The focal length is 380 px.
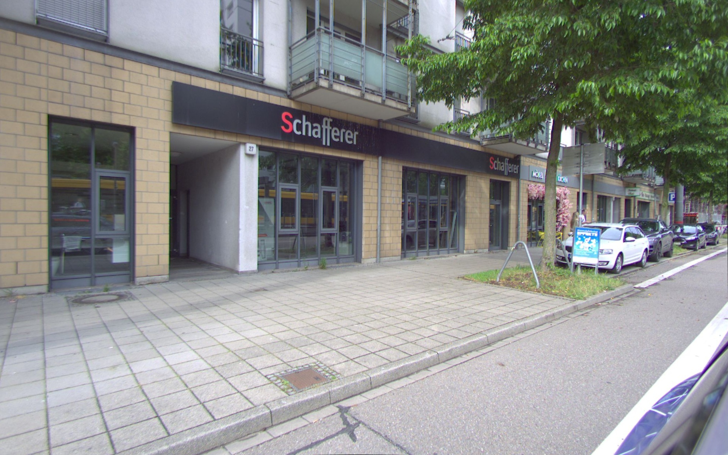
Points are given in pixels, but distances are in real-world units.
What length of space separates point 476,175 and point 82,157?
1326 centimetres

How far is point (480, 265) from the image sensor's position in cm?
1107

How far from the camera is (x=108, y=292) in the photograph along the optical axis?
665cm

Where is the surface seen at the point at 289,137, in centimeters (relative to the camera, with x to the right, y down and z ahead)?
(-173, -204, 930)

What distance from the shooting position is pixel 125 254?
7691 mm

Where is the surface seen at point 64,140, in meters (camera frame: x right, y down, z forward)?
(-6.88, -1.85, 8.78)

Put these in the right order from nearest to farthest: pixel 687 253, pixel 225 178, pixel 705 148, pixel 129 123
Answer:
pixel 129 123, pixel 225 178, pixel 705 148, pixel 687 253

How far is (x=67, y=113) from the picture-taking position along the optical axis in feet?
21.5

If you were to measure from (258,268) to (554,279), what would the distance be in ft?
23.0

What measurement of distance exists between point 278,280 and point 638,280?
943 centimetres

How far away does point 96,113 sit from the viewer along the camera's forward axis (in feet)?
22.5

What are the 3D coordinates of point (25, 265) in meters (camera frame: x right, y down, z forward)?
(-5.55, 0.67, 6.27)

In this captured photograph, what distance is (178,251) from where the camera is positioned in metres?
12.5

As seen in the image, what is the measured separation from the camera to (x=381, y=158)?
37.0 ft

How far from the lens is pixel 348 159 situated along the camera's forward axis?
11145 millimetres

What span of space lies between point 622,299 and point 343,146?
7269 millimetres

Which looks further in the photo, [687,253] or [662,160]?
[662,160]

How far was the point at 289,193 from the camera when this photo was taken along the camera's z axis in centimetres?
1911

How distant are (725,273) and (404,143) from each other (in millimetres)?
10323

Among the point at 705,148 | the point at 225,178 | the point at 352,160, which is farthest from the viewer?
the point at 705,148

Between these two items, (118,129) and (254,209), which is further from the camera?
(254,209)

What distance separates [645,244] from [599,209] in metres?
13.6
